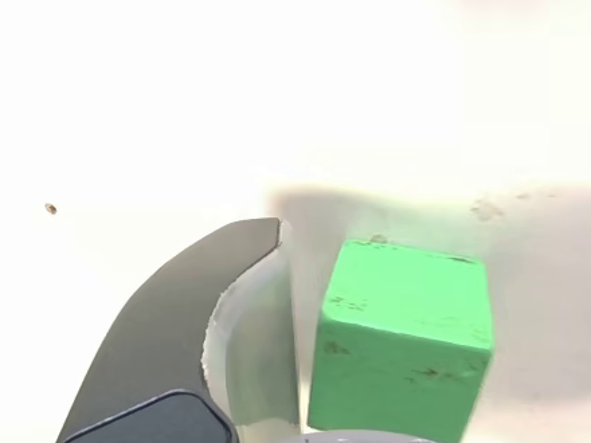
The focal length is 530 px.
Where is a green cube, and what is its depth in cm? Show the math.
Location: (403, 338)
Edges: (317, 331), (490, 352)
Size in the image = √((490 - 317)² + (352 - 331)²) = 174 px
Actual size ≈ 3.8 cm
Distance = focal length · actual size / size in the image = 530 · 3.8 / 174 = 11.6 cm
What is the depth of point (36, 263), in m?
0.195
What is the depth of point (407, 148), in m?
0.136
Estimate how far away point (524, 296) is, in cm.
15.0
